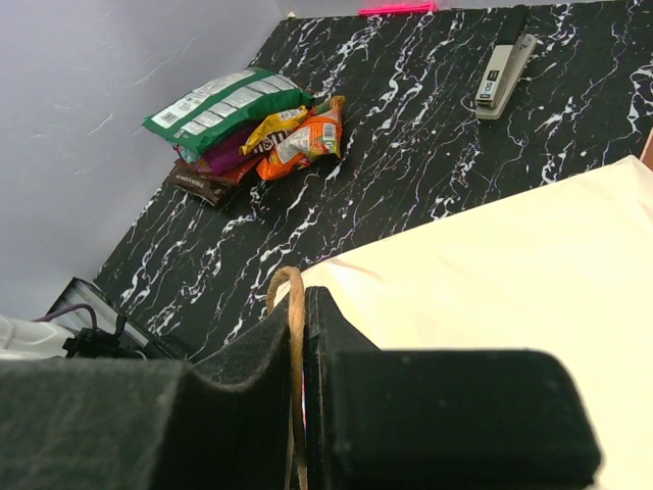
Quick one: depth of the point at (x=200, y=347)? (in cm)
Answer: Along the camera's viewing axis, the point at (x=200, y=347) is 56.4 centimeters out.
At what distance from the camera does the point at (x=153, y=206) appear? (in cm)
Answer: From the lens, the point at (x=153, y=206) is about 78.0 centimeters away.
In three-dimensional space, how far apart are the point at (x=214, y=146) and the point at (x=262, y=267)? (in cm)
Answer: In the real scene, the point at (x=214, y=146) and the point at (x=262, y=267) are separated by 19.3 centimeters, point to point.
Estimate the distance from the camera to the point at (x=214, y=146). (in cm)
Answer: The point at (x=214, y=146) sits 59.1 centimeters from the camera.
